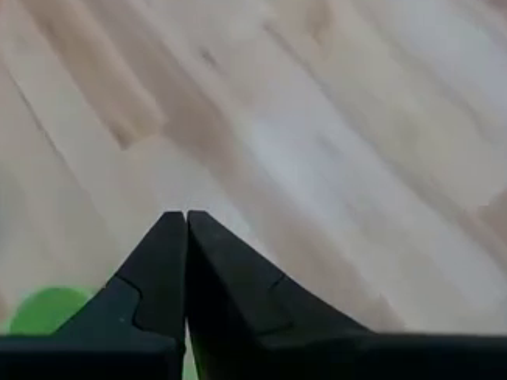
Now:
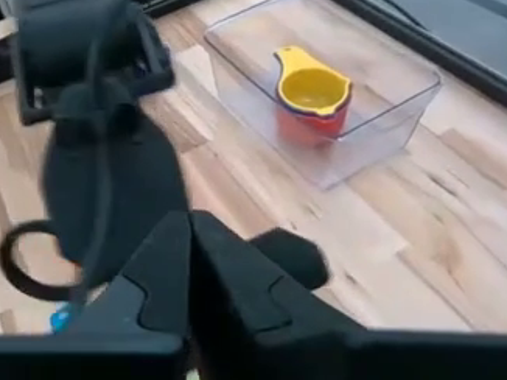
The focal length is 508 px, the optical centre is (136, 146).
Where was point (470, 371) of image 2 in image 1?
on the gripper
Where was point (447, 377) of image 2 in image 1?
on the gripper
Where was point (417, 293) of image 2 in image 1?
[278, 64]
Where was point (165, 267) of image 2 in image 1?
on the gripper
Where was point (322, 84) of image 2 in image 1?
out of view
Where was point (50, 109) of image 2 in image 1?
out of view
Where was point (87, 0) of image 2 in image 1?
out of view
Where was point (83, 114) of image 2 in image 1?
out of view
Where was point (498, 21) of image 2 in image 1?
out of view
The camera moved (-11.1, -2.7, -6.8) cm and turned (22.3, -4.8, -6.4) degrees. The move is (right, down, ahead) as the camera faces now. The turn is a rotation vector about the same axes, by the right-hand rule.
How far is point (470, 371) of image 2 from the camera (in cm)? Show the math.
Same point in image 1: it moves with the camera, so can't triangulate
Depth by eye ≈ 3.4 cm
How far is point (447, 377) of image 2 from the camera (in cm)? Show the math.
Same point in image 1: it moves with the camera, so can't triangulate
Depth by eye ≈ 3.4 cm
